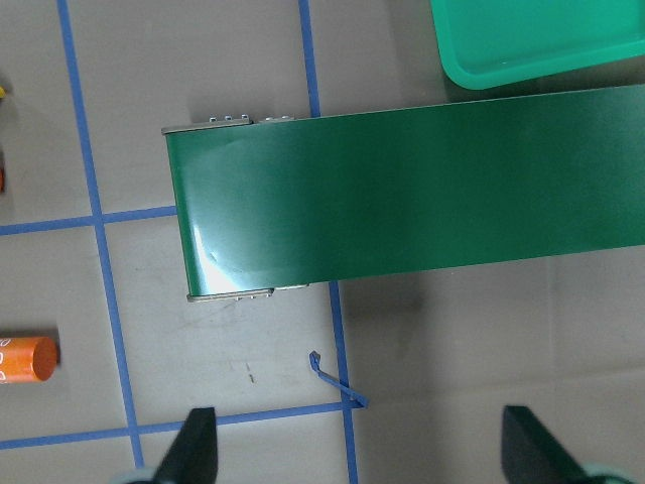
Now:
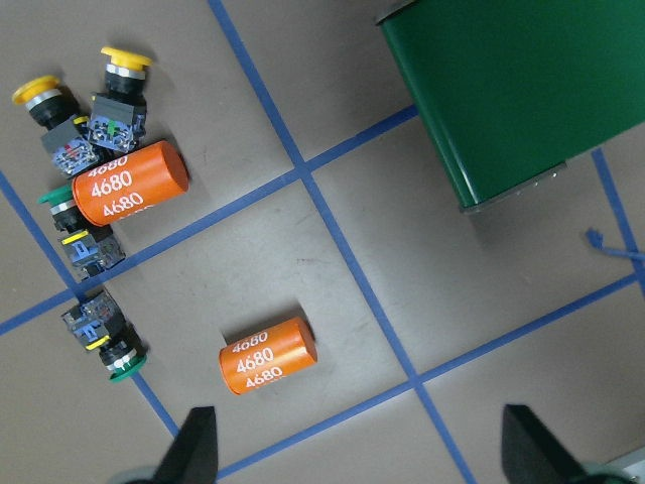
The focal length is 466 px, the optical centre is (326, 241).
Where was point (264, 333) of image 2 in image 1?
[9, 339]
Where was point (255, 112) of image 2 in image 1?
[75, 161]
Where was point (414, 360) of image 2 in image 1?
[138, 411]
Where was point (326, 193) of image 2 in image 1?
[110, 244]
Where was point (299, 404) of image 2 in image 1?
[26, 415]
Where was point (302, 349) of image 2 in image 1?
[30, 365]
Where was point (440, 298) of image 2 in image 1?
[176, 366]
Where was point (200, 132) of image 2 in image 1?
[26, 159]
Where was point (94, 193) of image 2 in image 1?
out of view
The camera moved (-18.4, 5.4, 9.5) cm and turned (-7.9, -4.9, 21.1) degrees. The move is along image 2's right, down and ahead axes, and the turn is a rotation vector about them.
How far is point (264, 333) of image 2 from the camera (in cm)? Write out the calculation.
In image 1: (9, 339)
Lens distortion: small
Corrected for the turn = (9, 339) rotated by (7.9, 4.9, -21.1) degrees = (112, 363)
Disparity in x = 112 - 264 = -152 px
Pixels from centre = 112 - 326 = -214 px
Depth = (focal length * move right - pixels from centre * move ahead) / disparity = (466 * (-18.4) - (-214) * 9.5) / (-152) = (-8574.4 - (-2033)) / (-152) = -6541.4 / (-152) = 43.0 cm
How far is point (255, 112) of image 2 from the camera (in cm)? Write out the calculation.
In image 1: (75, 161)
Lens distortion: small
Corrected for the turn = (75, 161) rotated by (7.9, 4.9, -21.1) degrees = (96, 187)
Disparity in x = 96 - 255 = -159 px
Pixels from centre = 96 - 326 = -230 px
Depth = (focal length * move right - pixels from centre * move ahead) / disparity = (466 * (-18.4) - (-230) * 9.5) / (-159) = (-8574.4 - (-2185)) / (-159) = -6389.4 / (-159) = 40.2 cm
